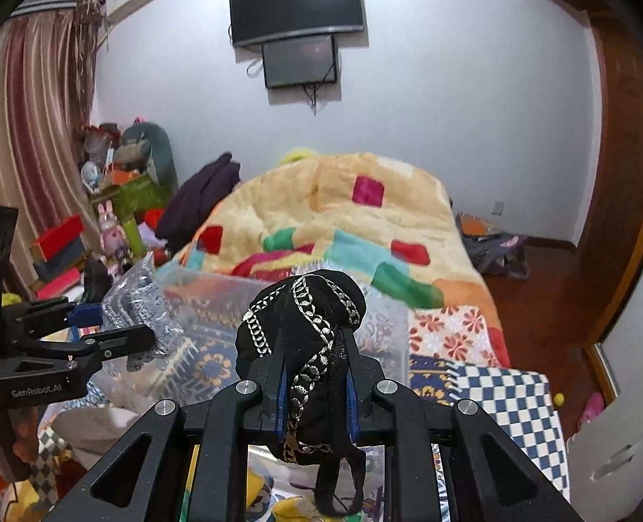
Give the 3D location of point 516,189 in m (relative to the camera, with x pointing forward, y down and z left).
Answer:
(1.353, -0.484, -1.286)

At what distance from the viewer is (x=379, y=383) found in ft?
0.25

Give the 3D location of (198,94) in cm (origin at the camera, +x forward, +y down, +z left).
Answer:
(130.4, -106.8, 75.9)

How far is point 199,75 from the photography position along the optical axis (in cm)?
122.7

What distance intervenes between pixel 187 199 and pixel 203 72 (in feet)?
3.53

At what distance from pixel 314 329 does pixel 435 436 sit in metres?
0.07

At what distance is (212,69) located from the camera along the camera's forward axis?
1.21 m

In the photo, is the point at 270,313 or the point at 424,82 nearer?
the point at 270,313

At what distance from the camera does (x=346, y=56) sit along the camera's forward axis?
1.12 metres

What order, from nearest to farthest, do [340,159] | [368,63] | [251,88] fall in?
[340,159], [368,63], [251,88]

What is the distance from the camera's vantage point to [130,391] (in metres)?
0.13

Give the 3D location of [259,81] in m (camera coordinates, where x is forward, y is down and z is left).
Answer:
(1.249, -1.047, 0.344)

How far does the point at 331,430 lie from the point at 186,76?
1.91 meters

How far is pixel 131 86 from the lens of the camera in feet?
4.06

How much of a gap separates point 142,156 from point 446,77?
1.91 metres

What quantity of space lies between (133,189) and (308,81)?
1.20 meters

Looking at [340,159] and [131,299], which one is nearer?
[131,299]

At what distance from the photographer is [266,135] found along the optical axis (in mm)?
1440

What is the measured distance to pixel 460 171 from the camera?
1.39 metres

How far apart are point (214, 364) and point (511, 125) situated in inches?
71.57

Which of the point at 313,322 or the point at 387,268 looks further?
the point at 387,268

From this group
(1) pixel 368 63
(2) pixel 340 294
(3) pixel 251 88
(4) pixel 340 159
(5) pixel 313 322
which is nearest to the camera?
(5) pixel 313 322

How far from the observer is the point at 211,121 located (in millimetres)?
1407
